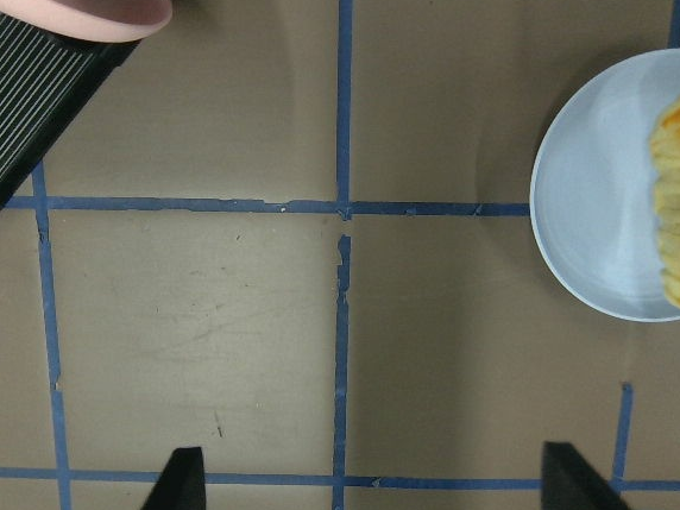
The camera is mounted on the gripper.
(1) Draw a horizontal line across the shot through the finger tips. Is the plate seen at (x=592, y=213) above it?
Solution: Yes
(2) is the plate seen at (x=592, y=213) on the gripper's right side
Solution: Yes
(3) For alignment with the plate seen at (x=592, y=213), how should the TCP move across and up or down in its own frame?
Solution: Right by 191 millimeters / up by 63 millimeters
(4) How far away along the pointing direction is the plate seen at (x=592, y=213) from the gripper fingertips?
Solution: 275 millimeters
